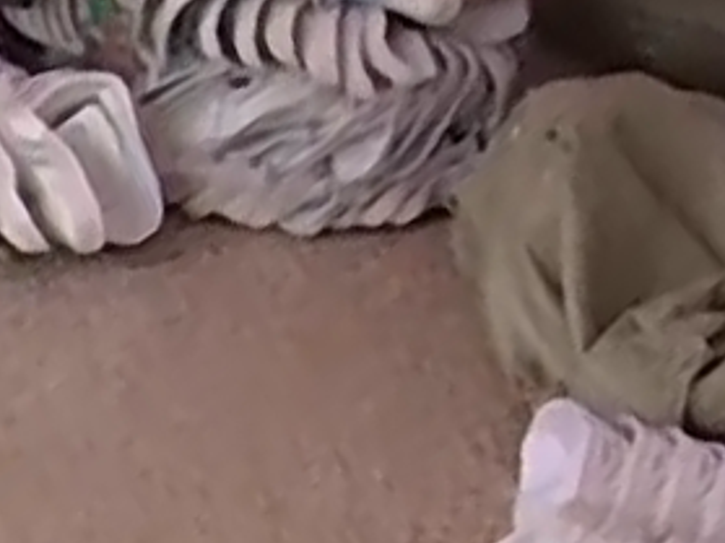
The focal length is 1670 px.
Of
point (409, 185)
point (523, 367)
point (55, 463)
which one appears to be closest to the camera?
point (55, 463)

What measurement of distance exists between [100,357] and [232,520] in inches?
11.49

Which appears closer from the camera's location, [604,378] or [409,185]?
[604,378]

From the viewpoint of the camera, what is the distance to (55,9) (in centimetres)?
228.8

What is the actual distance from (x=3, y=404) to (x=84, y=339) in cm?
16.1

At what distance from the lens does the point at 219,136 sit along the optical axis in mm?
1942

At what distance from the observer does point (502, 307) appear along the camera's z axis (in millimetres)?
1640

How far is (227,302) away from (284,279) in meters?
0.090

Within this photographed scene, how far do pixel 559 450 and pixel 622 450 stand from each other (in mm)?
82

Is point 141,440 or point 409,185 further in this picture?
point 409,185

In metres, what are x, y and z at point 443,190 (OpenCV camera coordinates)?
(0.095, -0.096, 1.979)

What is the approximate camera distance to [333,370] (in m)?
1.672

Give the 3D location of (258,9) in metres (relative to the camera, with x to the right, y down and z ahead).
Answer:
(-0.116, -0.293, 1.854)

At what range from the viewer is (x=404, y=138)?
189.9 cm

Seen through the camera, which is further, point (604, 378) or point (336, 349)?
point (336, 349)

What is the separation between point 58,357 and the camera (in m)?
1.648

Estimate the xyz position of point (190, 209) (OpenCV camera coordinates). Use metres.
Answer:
(-0.201, -0.073, 1.947)

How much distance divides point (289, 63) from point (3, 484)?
647mm

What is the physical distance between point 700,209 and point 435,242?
0.420 m

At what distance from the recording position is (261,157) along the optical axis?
6.256 ft

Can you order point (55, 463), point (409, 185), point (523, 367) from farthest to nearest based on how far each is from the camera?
point (409, 185)
point (523, 367)
point (55, 463)

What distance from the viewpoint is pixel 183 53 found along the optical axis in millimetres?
1949

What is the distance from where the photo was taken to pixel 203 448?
1.508m
